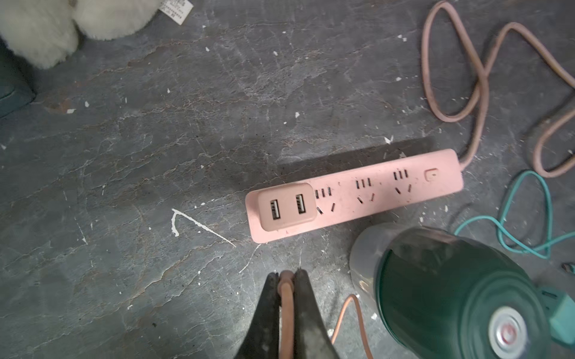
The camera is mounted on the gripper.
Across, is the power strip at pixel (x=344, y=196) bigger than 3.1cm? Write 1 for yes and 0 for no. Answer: 1
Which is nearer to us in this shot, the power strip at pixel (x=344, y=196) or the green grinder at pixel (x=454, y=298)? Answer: The green grinder
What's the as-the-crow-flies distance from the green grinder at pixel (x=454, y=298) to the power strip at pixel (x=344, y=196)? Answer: Around 9.9cm
